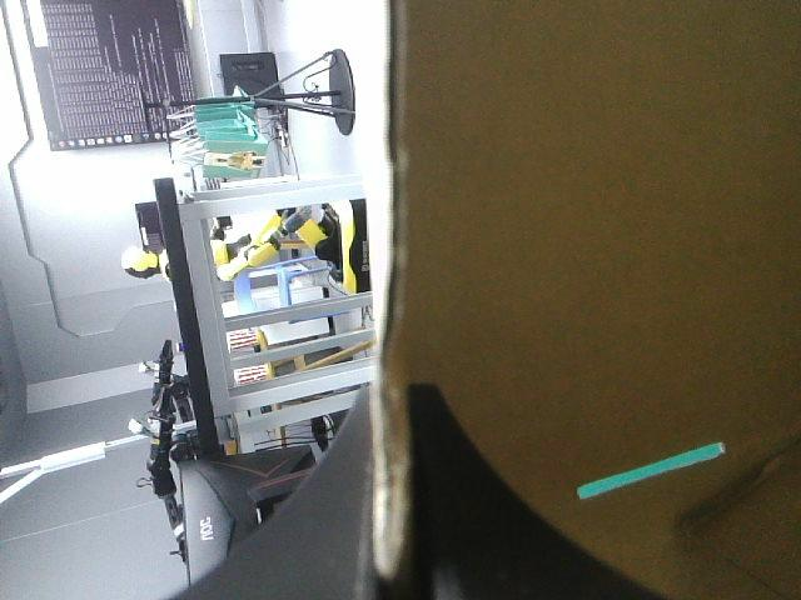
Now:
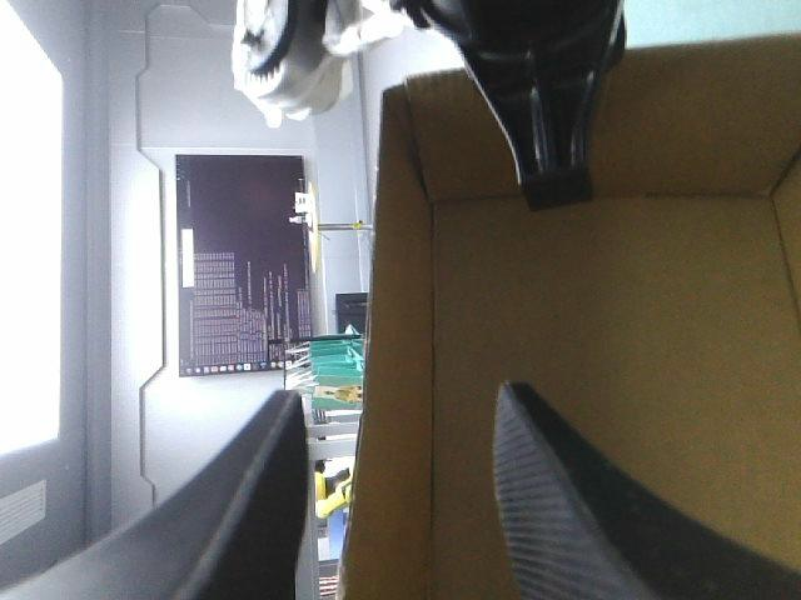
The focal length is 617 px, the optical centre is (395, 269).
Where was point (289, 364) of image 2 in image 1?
[174, 131]
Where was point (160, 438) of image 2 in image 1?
[41, 216]
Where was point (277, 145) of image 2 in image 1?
out of view
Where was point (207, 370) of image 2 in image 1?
[82, 143]
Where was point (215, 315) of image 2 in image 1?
[81, 80]
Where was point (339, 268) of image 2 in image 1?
[220, 23]
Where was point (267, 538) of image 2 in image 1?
on the gripper
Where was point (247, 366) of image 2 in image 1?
[127, 138]
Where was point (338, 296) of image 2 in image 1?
[222, 57]
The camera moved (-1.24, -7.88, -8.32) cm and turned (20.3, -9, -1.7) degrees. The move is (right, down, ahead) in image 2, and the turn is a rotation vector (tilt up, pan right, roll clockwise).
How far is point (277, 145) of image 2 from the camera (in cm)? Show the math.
In image 1: out of view, so can't triangulate
Estimated depth ~ 406.9 cm
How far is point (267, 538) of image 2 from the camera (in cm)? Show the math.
In image 1: it moves with the camera, so can't triangulate
Estimated depth ~ 8.9 cm
